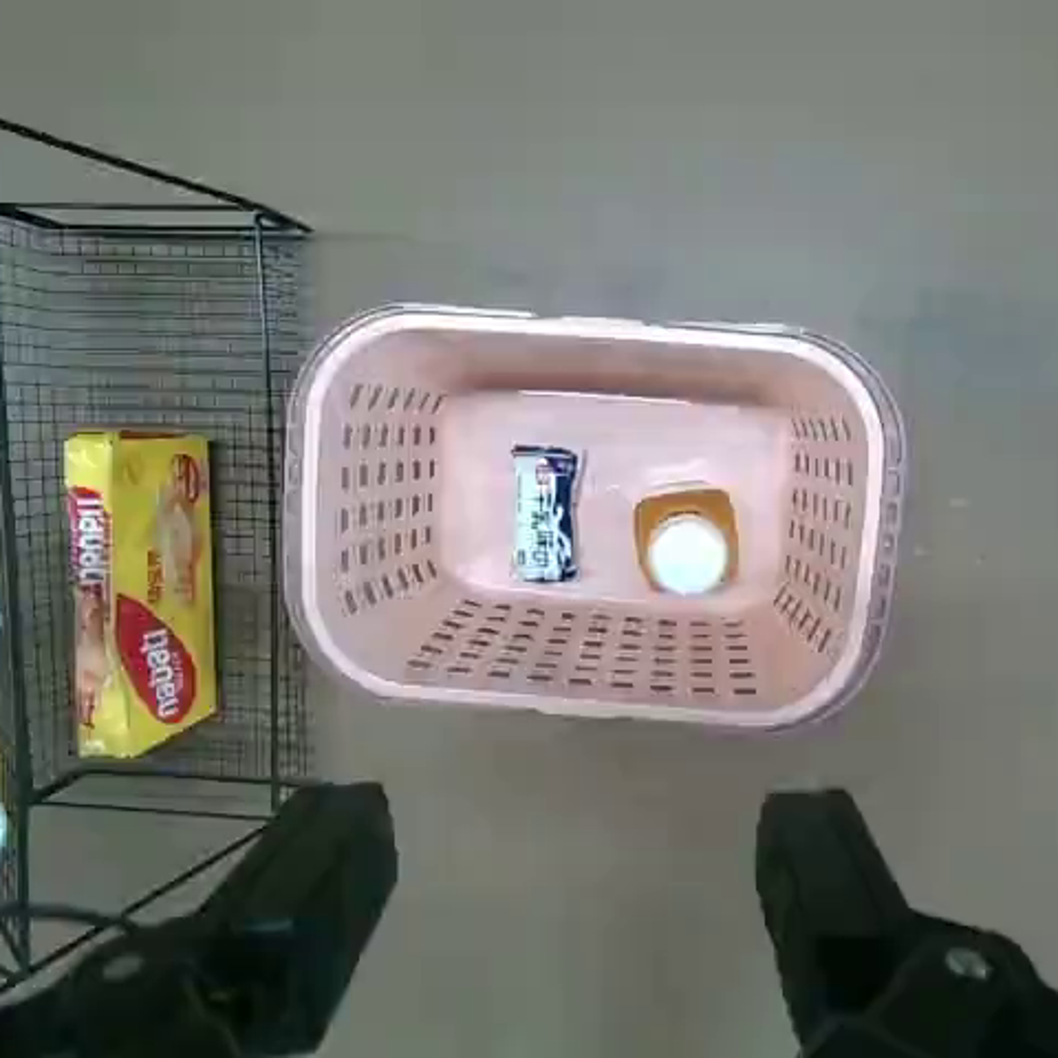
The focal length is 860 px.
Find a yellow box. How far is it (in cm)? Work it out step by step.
Position in the image: (137, 585)
Opposite edges: (136, 433), (149, 752)
Span in pixels = √((149 - 136)² + (752 - 433)²) = 319 px
True span ≈ 20.3 cm
Depth = focal length · true span / span in pixels = 860 · 20.3 / 319 = 54.7 cm
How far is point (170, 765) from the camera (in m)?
0.623
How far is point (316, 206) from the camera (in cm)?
57.2
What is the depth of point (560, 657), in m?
0.498
